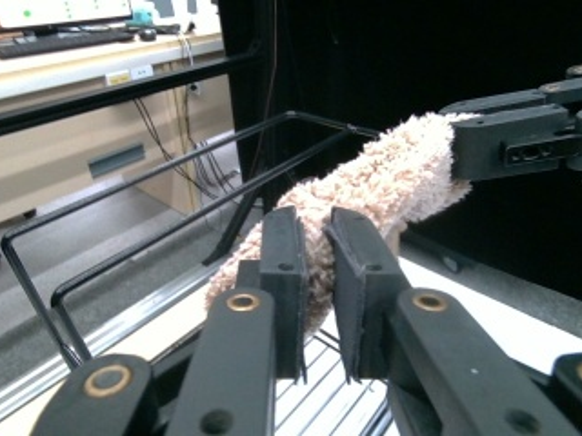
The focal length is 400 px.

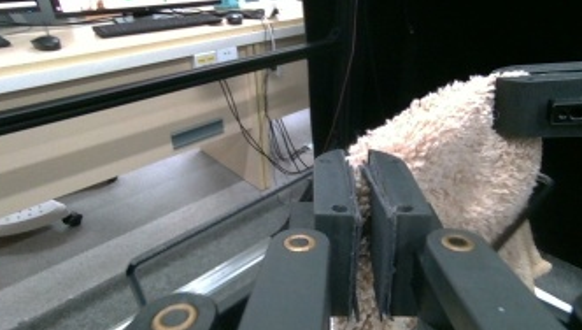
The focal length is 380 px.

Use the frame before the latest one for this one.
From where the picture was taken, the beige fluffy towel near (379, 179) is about 129 millimetres away.
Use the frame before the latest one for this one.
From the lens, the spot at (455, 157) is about 157 millimetres away.
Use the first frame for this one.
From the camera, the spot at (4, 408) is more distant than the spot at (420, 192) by 863 millimetres.
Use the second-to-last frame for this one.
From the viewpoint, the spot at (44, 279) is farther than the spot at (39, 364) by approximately 302 millimetres.
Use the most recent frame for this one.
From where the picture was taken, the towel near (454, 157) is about 148 millimetres away.
